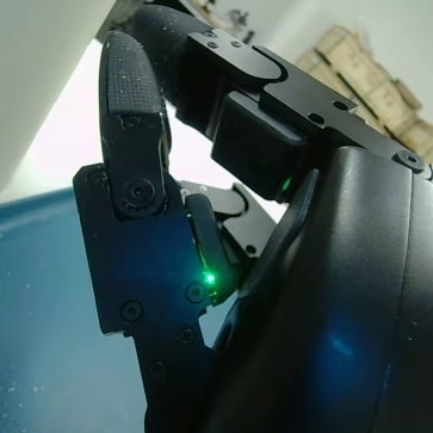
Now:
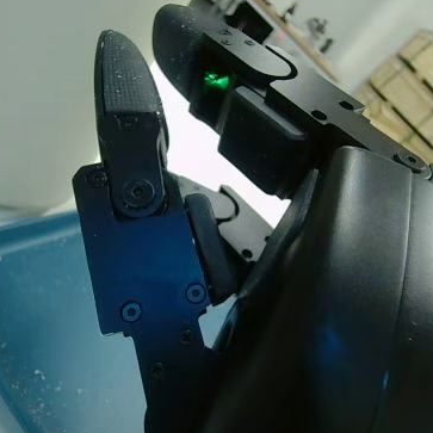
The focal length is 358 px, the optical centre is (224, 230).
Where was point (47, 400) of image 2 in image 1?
[0, 402]
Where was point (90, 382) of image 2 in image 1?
[45, 379]
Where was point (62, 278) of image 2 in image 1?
[2, 275]
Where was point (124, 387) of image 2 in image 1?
[82, 379]
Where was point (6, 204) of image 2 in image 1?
out of view
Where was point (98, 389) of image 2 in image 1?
[55, 385]
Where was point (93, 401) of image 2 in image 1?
[51, 397]
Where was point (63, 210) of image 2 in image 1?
out of view
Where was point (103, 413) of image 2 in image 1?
[63, 408]
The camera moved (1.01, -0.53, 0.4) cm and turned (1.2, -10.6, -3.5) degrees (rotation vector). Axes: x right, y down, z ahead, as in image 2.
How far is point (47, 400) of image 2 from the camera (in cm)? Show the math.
Same point in image 1: (0, 402)
Lens distortion: small
Corrected for the turn = (0, 402) rotated by (-1.2, 10.6, 3.5) degrees = (73, 384)
Shift in x = 73 - 47 = 26 px
Pixels from centre = 73 - 224 = -151 px
Depth = (focal length * move right - pixels from centre * move ahead) / shift = (358 * 1.01 - (-151) * 0.4) / 26 = (361.58 - (-60.4)) / 26 = 421.98 / 26 = 16.2 cm
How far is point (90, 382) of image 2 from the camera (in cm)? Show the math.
Same point in image 1: (45, 379)
Lens distortion: small
Corrected for the turn = (45, 379) rotated by (-1.2, 10.6, 3.5) degrees = (112, 368)
Shift in x = 112 - 90 = 22 px
Pixels from centre = 112 - 224 = -112 px
Depth = (focal length * move right - pixels from centre * move ahead) / shift = (358 * 1.01 - (-112) * 0.4) / 22 = (361.58 - (-44.8)) / 22 = 406.38 / 22 = 18.5 cm
